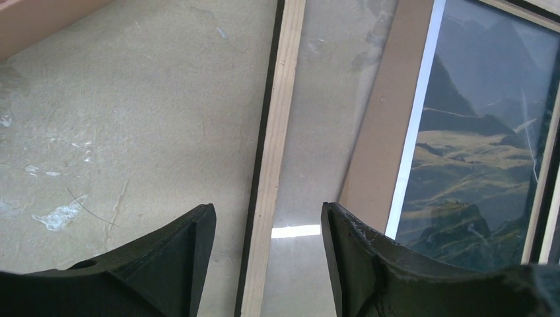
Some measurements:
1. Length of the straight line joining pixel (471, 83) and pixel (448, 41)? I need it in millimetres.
about 49 mm
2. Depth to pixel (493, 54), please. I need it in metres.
about 0.281 m
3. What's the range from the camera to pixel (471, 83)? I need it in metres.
about 0.275 m
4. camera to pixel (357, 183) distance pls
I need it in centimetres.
about 24.4 cm
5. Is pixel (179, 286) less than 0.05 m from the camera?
nope
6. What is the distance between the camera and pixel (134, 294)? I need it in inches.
about 2.7 in
